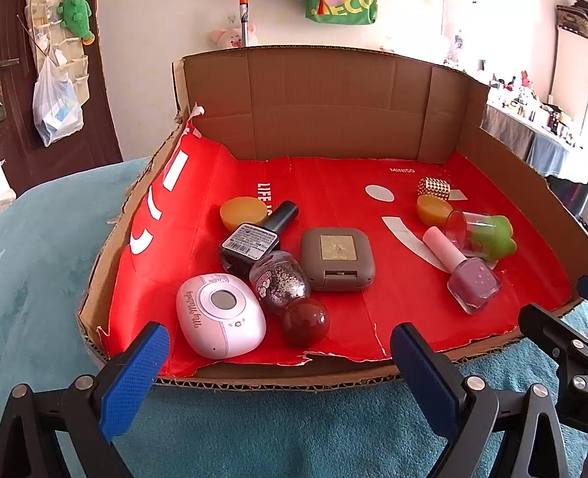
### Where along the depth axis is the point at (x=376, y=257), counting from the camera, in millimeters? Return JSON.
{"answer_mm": 197}

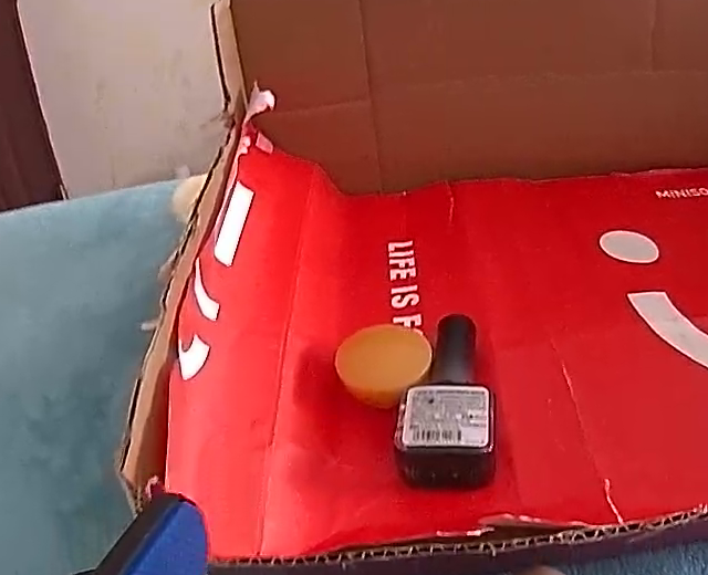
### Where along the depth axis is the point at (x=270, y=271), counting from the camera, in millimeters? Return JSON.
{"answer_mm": 312}

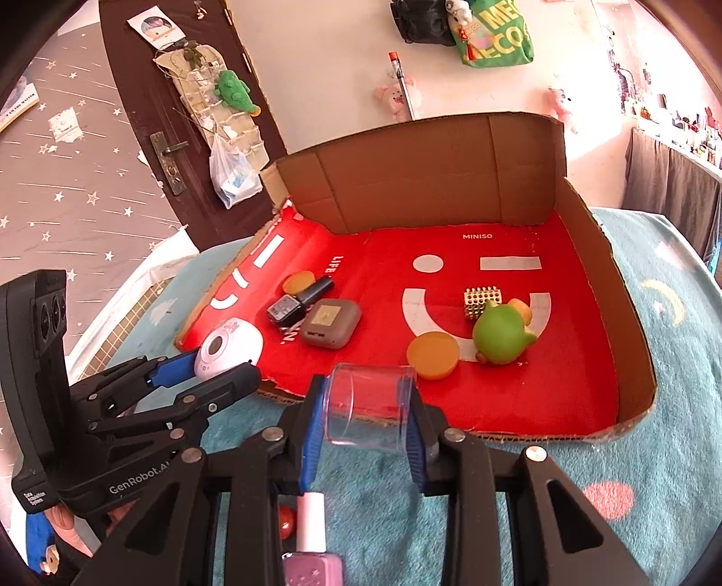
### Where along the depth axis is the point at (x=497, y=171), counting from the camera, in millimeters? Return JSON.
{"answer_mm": 248}

